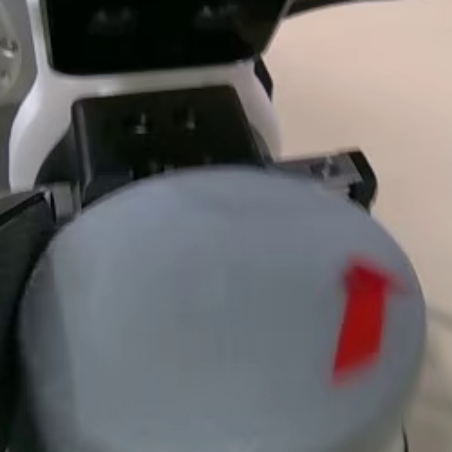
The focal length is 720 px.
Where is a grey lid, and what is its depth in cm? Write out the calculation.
Pixel: (217, 340)
Edge pixels: (20, 329), (423, 329)
Apparent size = 423 - 20 = 403 px
Real size ≈ 4.5 cm
Distance = focal length × real size / apparent size = 720 × 4.5 / 403 = 8.0 cm
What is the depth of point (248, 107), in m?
0.155
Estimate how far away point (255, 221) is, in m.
0.090
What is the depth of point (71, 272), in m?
0.085
